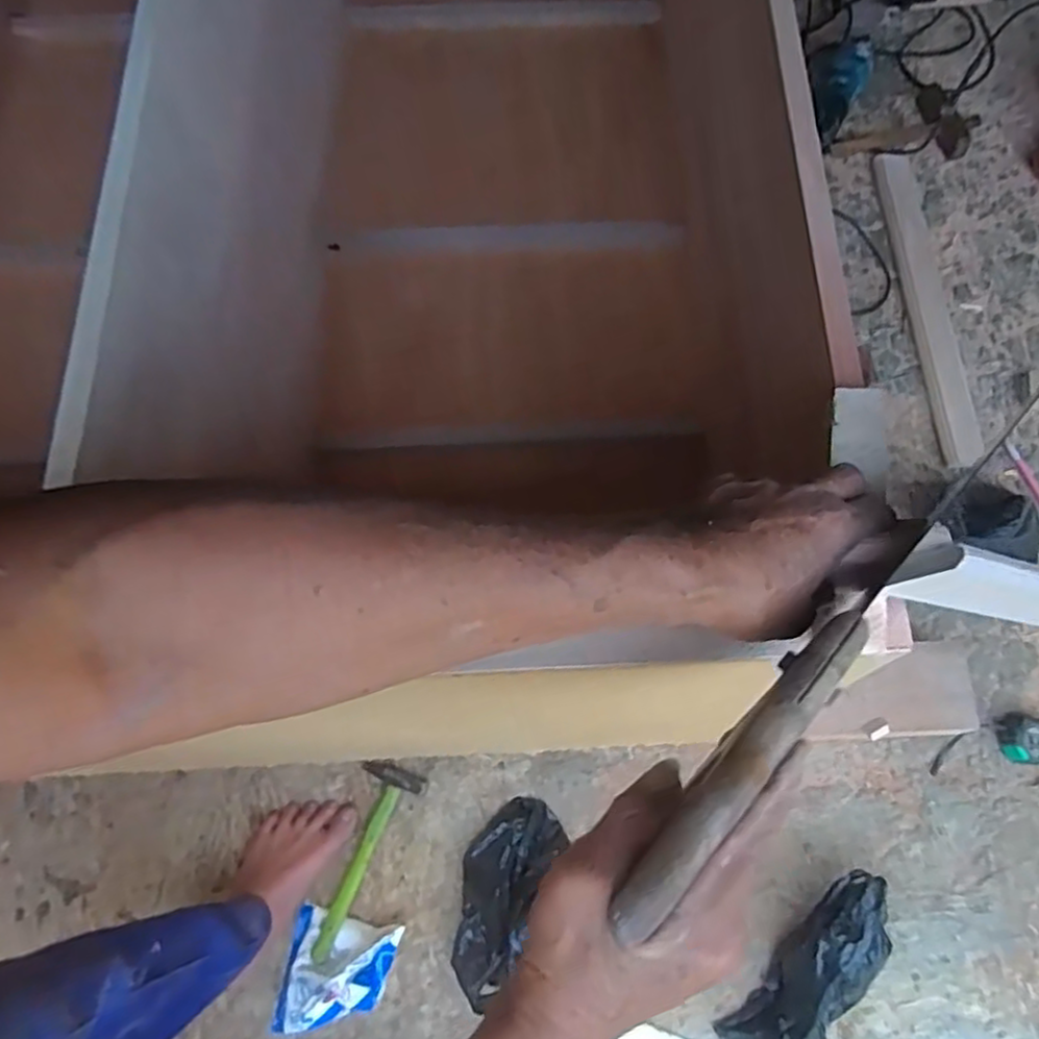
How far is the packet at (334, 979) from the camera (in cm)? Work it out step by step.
Opposite edges: (315, 905), (283, 1036)
Actual size ≈ 16.5 cm
Apparent size = sqrt((315 - 283)^2 + (1036 - 905)^2) = 135 px
Focal length ≈ 720 px
Distance from the camera = focal length * actual size / apparent size = 720 * 16.5 / 135 = 88.0 cm
